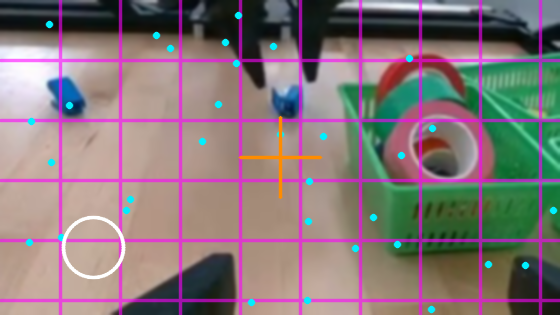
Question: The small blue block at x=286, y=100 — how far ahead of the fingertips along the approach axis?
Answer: 0.398 m

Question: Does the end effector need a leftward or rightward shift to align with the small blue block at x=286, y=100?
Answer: left

